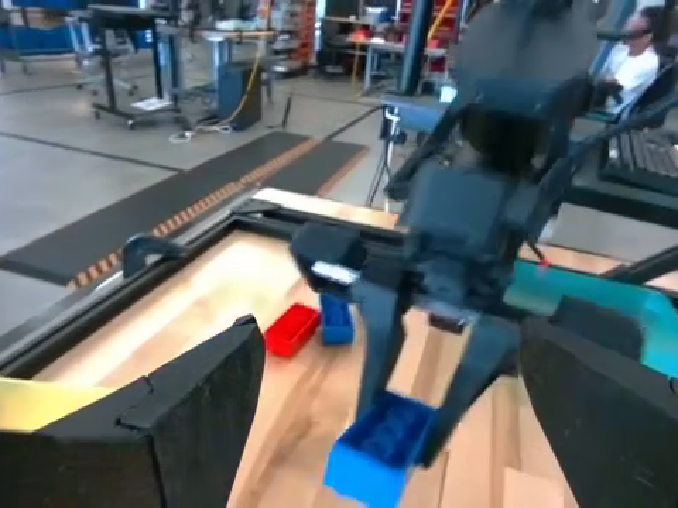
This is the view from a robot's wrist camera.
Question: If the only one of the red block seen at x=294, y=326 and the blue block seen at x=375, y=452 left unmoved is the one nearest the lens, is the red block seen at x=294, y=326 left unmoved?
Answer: no

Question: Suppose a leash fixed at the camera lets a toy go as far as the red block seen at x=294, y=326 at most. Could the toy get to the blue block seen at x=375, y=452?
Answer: yes

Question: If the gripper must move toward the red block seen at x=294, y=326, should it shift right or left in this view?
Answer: left

